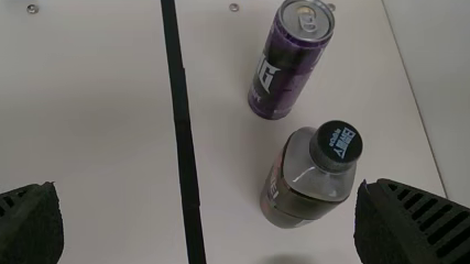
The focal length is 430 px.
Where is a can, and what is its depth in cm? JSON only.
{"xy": [301, 31], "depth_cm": 39.8}
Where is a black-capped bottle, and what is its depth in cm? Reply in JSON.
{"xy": [310, 176], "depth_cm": 36.5}
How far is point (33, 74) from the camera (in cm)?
50.3
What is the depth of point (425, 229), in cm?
8.9
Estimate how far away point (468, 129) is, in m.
0.490
